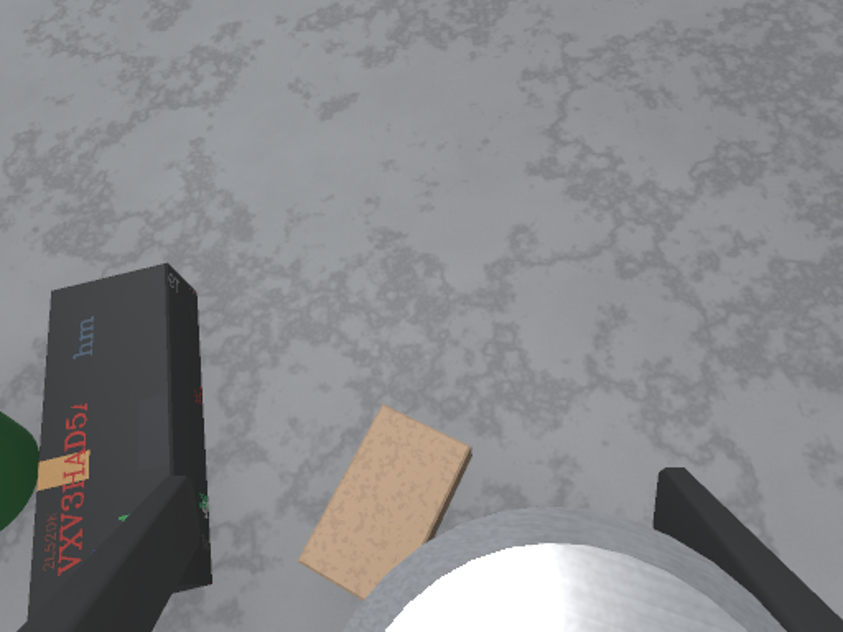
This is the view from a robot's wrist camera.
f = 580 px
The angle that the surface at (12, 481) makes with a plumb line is 10 degrees.
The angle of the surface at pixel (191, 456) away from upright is 0 degrees.
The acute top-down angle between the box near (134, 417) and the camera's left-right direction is 78 degrees.
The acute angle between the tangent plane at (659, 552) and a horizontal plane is 45 degrees.
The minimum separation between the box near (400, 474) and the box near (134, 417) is 3 centimetres.
